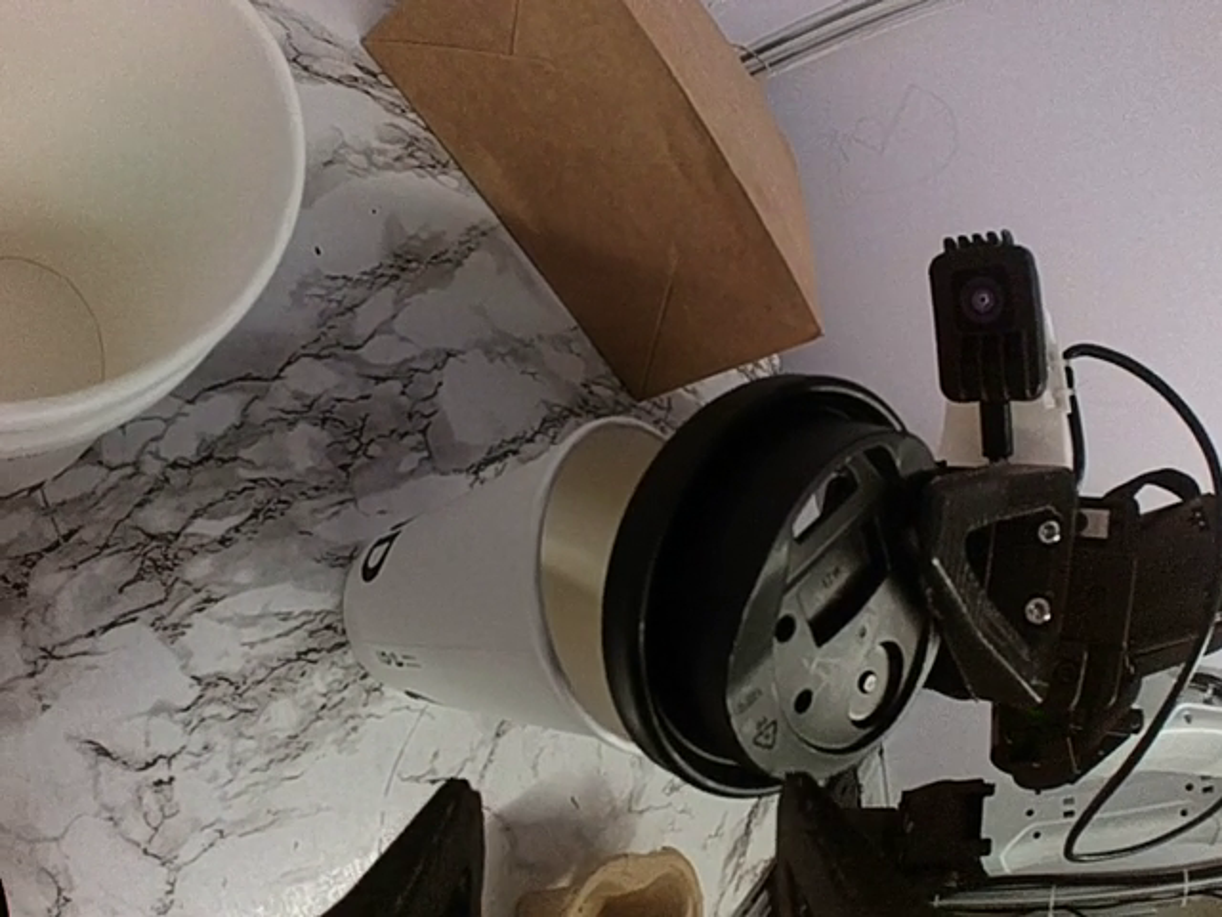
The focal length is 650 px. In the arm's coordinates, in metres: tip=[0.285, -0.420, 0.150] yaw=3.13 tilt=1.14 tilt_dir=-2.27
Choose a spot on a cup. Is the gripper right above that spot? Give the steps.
Cup: at (478, 612)
Where the gripper would land: (271, 736)
Error right in the picture ≈ 0.014 m
Error up in the picture ≈ 0.038 m
Picture right, in the arm's axes = (cos(yaw), sin(yaw)) = (cos(3.13), sin(3.13)) = (-1.000, 0.012)
Picture up, in the arm's axes = (-sin(yaw), cos(yaw)) = (-0.012, -1.000)
Move = error right × picture right + error up × picture up = 0.014 × (-1.000, 0.012) + 0.038 × (-0.012, -1.000) = (-0.014, -0.038) m
Target = tip + move = (0.285, -0.420) + (-0.014, -0.038) = (0.271, -0.458) m
Length of the move = √((-0.014)² + (-0.038)²) = 0.040 m
Lined up (within 0.02 m)? 0.040 ≥ 0.02, so no
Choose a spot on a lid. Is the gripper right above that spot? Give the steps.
Lid: at (783, 583)
Where the gripper would land: (271, 736)
Error right in the picture ≈ 0.009 m
Error up in the picture ≈ 0.035 m
Picture right, in the arm's axes = (cos(yaw), sin(yaw)) = (cos(3.13), sin(3.13)) = (-1.000, 0.012)
Picture up, in the arm's axes = (-sin(yaw), cos(yaw)) = (-0.012, -1.000)
Move = error right × picture right + error up × picture up = 0.009 × (-1.000, 0.012) + 0.035 × (-0.012, -1.000) = (-0.009, -0.035) m
Target = tip + move = (0.285, -0.420) + (-0.009, -0.035) = (0.276, -0.455) m
Length of the move = √((-0.009)² + (-0.035)²) = 0.036 m
Lined up (within 0.02 m)? 0.036 ≥ 0.02, so no
